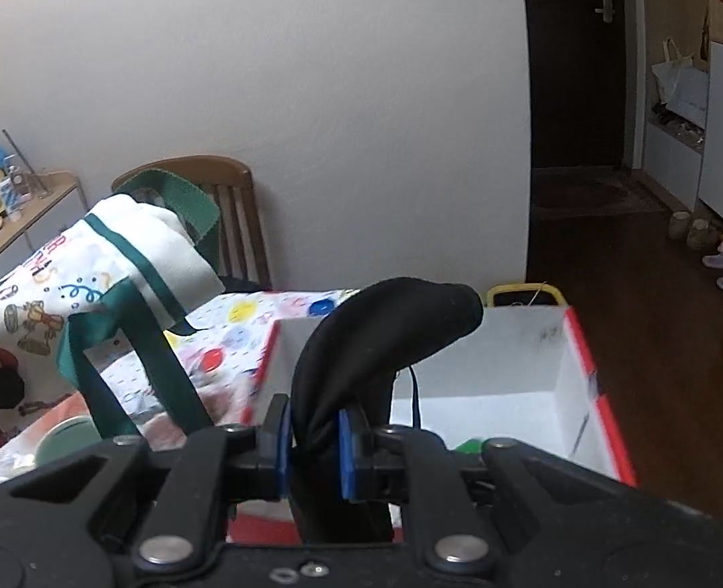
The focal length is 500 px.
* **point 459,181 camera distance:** 132 centimeters.
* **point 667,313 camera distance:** 171 centimeters.
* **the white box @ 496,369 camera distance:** 48 centimeters.
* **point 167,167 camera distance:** 127 centimeters.
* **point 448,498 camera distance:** 7 centimeters.
